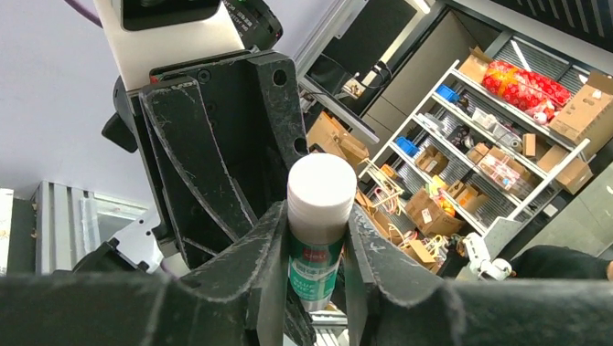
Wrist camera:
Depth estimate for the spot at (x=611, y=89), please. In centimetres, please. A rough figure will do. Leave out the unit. 305
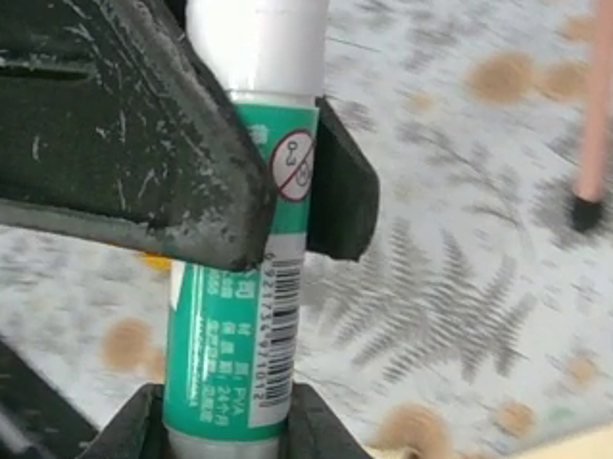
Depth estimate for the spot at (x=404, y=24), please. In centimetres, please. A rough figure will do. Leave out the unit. 60
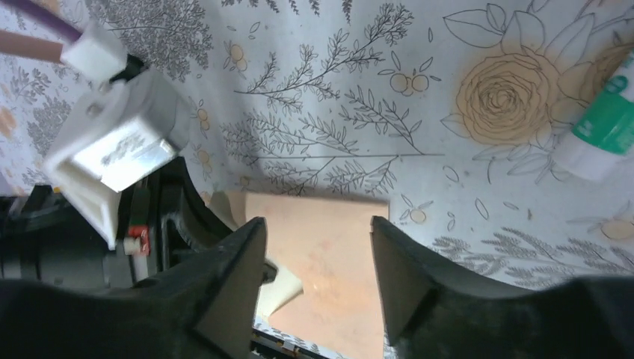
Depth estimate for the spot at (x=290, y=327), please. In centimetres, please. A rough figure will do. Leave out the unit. 29
